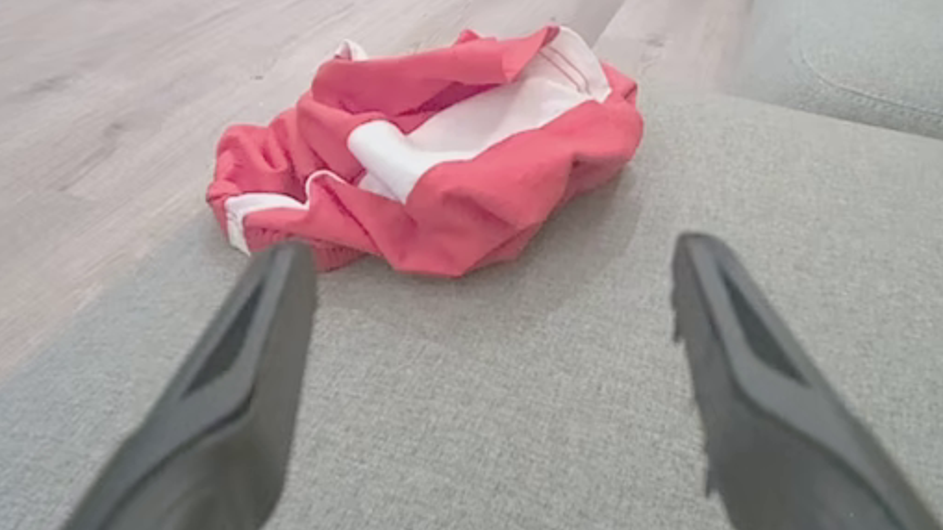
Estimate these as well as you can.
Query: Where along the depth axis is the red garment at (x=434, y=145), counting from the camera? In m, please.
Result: Roughly 0.357 m.
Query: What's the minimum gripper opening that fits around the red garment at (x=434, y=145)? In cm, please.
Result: Roughly 9.0 cm.
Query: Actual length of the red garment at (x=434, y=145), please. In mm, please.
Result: Roughly 188 mm.
